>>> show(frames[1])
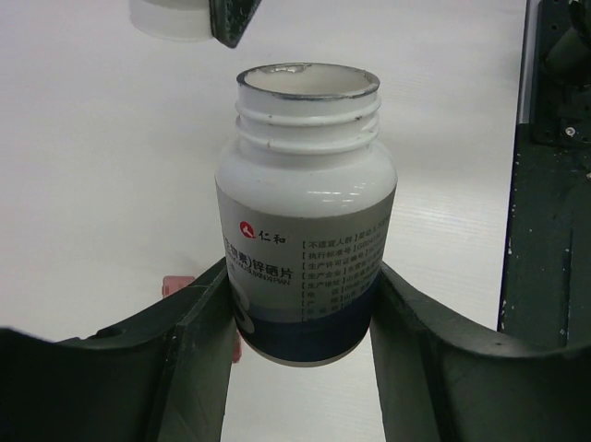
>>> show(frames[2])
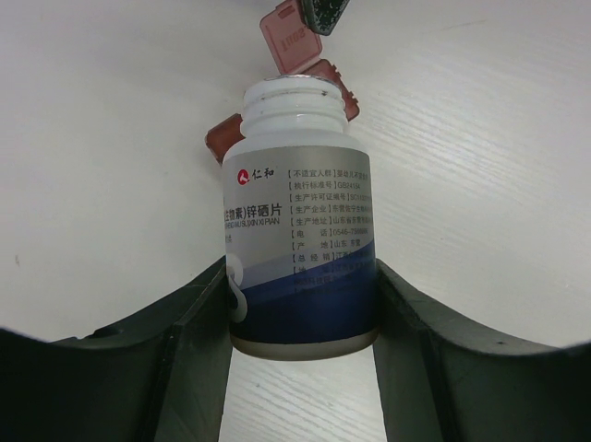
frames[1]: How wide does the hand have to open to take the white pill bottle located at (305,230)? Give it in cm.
The white pill bottle located at (305,230): about 4.6 centimetres.
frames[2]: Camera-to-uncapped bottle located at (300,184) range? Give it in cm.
Depth: 10.0 centimetres.
